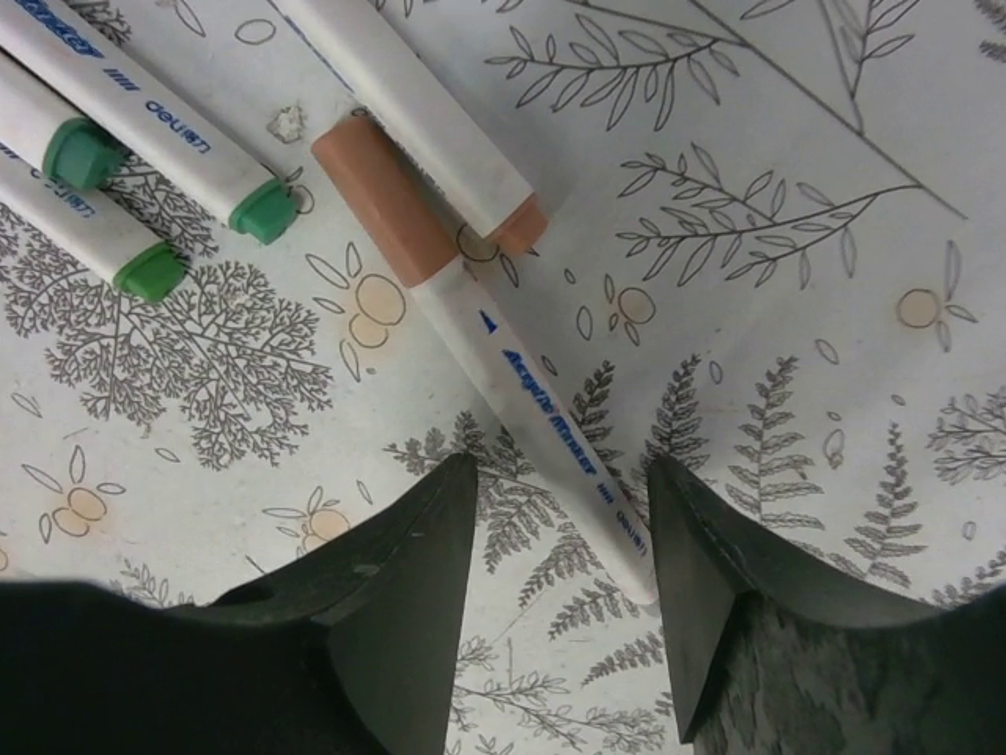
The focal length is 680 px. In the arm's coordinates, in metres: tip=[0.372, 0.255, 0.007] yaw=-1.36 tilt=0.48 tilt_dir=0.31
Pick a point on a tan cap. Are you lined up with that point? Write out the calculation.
Tan cap: at (352, 150)
Where the gripper would land: (562, 468)
Gap right in the image ≈ -0.036 m
Gap up in the image ≈ 0.067 m
Image right, in the arm's axes = (cos(yaw), sin(yaw)) = (cos(-1.36), sin(-1.36)) = (0.209, -0.978)
Image up, in the arm's axes = (-sin(yaw), cos(yaw)) = (0.978, 0.209)
Move = gap right · image right + gap up · image up = -0.036 · (0.209, -0.978) + 0.067 · (0.978, 0.209) = (0.058, 0.049) m
Goal = tip + move = (0.372, 0.255) + (0.058, 0.049) = (0.430, 0.304) m
Distance to move = √(0.058² + 0.049²) = 0.076 m
Lined up (within 0.02 m)? 0.076 ≥ 0.02, so no
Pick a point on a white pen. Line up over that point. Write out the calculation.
White pen: at (76, 74)
Where the gripper would land: (562, 468)
Gap right in the image ≈ -0.082 m
Gap up in the image ≈ 0.080 m
Image right, in the arm's axes = (cos(yaw), sin(yaw)) = (cos(-1.36), sin(-1.36)) = (0.209, -0.978)
Image up, in the arm's axes = (-sin(yaw), cos(yaw)) = (0.978, 0.209)
Move = gap right · image right + gap up · image up = -0.082 · (0.209, -0.978) + 0.080 · (0.978, 0.209) = (0.061, 0.097) m
Goal = tip + move = (0.372, 0.255) + (0.061, 0.097) = (0.433, 0.352) m
Distance to move = √(0.061² + 0.097²) = 0.115 m
Lined up before the move (within 0.02 m)? 0.115 ≥ 0.02, so no
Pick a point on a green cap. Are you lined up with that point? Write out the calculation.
Green cap: at (266, 213)
Where the gripper would land: (562, 468)
Gap right in the image ≈ -0.053 m
Gap up in the image ≈ 0.056 m
Image right, in the arm's axes = (cos(yaw), sin(yaw)) = (cos(-1.36), sin(-1.36)) = (0.209, -0.978)
Image up, in the arm's axes = (-sin(yaw), cos(yaw)) = (0.978, 0.209)
Move = gap right · image right + gap up · image up = -0.053 · (0.209, -0.978) + 0.056 · (0.978, 0.209) = (0.044, 0.064) m
Goal = tip + move = (0.372, 0.255) + (0.044, 0.064) = (0.416, 0.319) m
Distance to move = √(0.044² + 0.064²) = 0.078 m
Lined up (within 0.02 m)? 0.078 ≥ 0.02, so no
